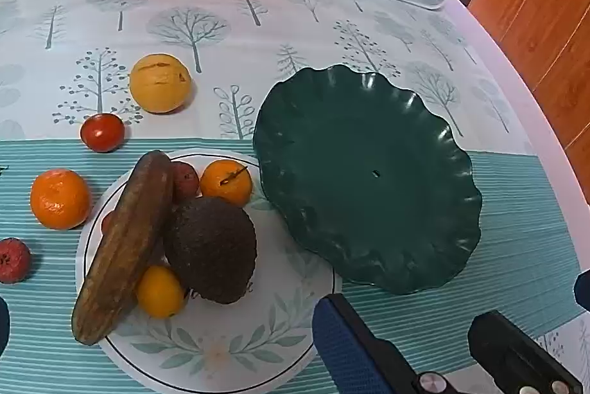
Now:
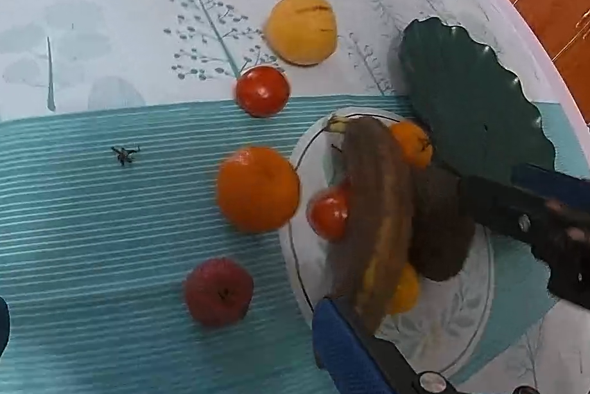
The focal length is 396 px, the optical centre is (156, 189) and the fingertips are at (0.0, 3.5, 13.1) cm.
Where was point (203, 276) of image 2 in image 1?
out of view
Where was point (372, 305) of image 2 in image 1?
[94, 291]
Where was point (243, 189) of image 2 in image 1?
[41, 197]
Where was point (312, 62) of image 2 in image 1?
[164, 110]
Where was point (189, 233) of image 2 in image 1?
[20, 225]
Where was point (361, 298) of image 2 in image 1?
[89, 283]
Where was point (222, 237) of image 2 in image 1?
[38, 231]
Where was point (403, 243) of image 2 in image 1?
[131, 247]
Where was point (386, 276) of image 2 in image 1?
[109, 270]
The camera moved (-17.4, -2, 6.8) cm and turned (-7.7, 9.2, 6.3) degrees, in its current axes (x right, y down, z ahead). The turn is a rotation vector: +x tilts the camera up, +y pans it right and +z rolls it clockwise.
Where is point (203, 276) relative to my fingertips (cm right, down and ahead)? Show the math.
Same point in image 1: out of view, so can't triangulate
Estimated depth ≈ 17.9 cm
Right of the camera = (x - centre x) * depth / focal length = (203 - 156) * 17.9 / 396 = 2.1 cm
Down from the camera = (y - centre y) * depth / focal length = (276 - 189) * 17.9 / 396 = 3.9 cm
Offset = (right, down, depth) - fingertips = (2.1, 3.9, 17.9) - (0.0, 3.5, 13.1) = (2.1, 0.4, 4.8) cm
Between the fingers? no
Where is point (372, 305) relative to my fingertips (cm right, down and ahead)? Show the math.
Same point in image 1: (94, 291)
Lens distortion: too large to triangulate
Estimated depth ≈ 16.7 cm
Right of the camera ≈ 10.6 cm
Down from the camera ≈ 5.7 cm
Offset = (right, down, depth) - fingertips = (10.6, 5.7, 16.7) - (0.0, 3.5, 13.1) = (10.6, 2.2, 3.6) cm
Between the fingers? no
